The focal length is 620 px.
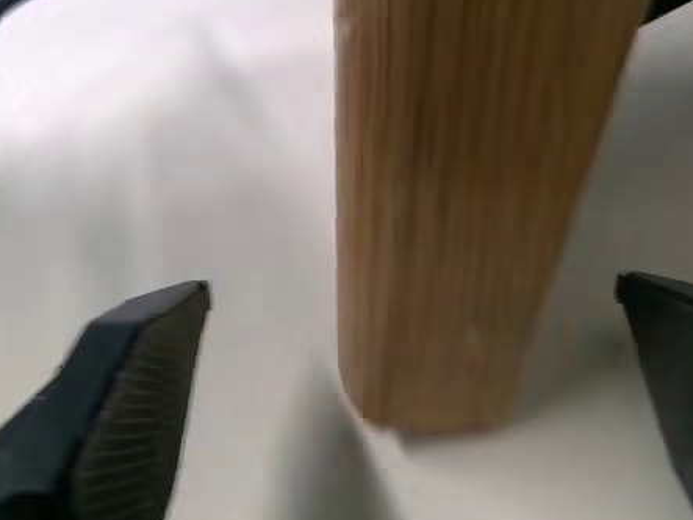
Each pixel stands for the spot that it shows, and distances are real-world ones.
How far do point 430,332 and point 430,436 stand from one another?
0.091 ft

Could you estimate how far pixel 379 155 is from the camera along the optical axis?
0.08 m

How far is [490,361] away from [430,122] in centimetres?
4.2

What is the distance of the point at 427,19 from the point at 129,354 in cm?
5.1

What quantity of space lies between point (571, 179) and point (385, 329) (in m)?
0.04

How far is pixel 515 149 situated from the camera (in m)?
0.08

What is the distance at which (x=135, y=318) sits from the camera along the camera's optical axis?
7.8 cm

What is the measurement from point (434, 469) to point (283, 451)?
0.03 meters

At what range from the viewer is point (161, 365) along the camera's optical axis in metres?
0.08

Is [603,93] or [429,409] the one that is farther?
[429,409]

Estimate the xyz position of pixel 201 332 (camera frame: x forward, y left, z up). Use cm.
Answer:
(9.4, 2.2, -1.1)

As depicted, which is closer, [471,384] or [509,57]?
[509,57]

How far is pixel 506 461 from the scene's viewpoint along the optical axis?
0.344 ft

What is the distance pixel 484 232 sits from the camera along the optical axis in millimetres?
84

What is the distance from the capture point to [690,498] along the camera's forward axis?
0.270 ft

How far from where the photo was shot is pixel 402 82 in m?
0.07

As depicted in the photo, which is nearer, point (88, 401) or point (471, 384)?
point (88, 401)

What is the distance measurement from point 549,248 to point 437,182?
0.02 m

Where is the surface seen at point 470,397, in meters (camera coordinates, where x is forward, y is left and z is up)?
(0.103, -0.021, -0.023)

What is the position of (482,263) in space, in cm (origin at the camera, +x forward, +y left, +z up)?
(8.7, -1.9, -0.1)

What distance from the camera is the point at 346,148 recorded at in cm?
8.5
